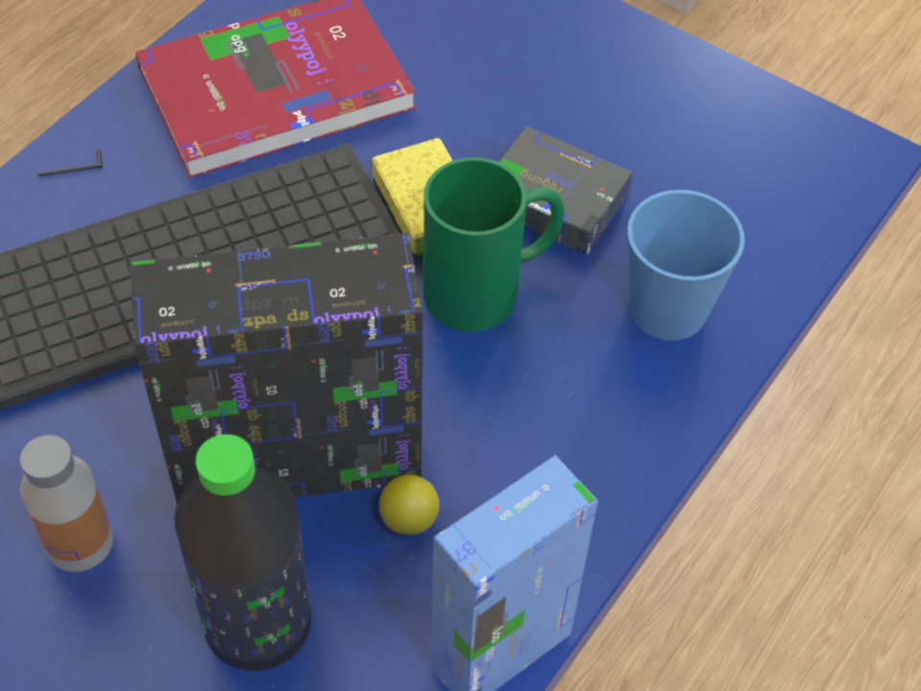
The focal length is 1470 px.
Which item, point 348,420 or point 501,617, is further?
point 348,420

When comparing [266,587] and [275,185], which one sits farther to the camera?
[275,185]

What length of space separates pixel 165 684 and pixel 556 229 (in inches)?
16.62

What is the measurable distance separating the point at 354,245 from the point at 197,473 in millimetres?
195

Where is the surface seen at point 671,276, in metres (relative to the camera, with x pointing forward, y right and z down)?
(1.009, 0.144, -0.047)

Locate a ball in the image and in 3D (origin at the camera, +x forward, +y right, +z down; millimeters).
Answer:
(409, 505), at (959, -33, 104)

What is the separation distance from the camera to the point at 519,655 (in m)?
0.91

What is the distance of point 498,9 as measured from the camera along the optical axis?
1.29m

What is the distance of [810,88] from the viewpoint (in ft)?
7.05

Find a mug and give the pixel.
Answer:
[479,261]

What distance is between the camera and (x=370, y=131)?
1201 millimetres

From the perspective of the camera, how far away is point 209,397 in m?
0.89

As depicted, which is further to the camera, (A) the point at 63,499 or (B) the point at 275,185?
(B) the point at 275,185

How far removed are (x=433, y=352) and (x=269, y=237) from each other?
0.16m

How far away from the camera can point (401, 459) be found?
3.224ft

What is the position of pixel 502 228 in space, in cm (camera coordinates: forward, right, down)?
(100.0, 2.8, -7.9)

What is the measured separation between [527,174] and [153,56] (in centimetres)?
33.3

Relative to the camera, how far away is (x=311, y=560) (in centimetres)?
97.5

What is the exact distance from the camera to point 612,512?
1.00 meters
